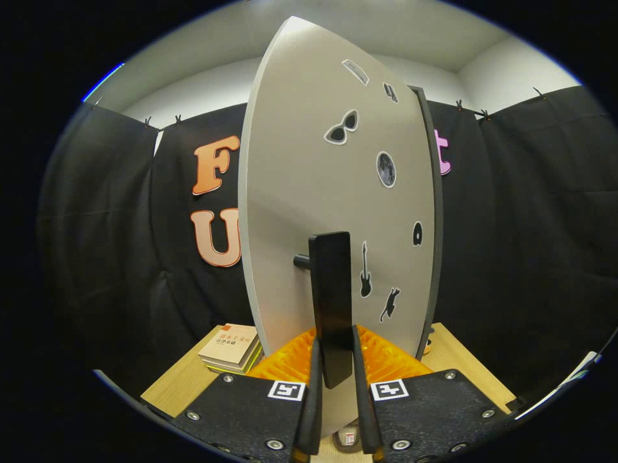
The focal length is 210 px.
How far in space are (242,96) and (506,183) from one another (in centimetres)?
144.5

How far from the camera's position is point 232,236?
818mm

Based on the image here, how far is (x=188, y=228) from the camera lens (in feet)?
2.765

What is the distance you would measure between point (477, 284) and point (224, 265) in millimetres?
1132

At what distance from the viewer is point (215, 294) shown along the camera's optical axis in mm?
844

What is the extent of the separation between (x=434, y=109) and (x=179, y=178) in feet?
4.210

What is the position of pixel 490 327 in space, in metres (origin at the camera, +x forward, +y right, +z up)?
(0.665, 0.916, -0.571)

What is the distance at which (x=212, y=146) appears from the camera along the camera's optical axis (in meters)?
0.825

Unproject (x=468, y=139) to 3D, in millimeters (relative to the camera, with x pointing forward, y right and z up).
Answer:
(718, 754, 543)

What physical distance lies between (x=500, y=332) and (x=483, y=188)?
904mm

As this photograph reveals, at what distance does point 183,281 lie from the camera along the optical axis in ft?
2.775

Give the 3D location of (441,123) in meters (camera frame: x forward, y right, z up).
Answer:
(0.736, 0.603, 0.611)

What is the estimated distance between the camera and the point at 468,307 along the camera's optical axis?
71.5 centimetres

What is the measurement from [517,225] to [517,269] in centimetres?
26.3

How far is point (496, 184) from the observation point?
69.2 centimetres

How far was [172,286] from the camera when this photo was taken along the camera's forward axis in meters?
0.835

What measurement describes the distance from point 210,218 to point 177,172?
0.352 m

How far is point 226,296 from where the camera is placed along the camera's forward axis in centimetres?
83.9
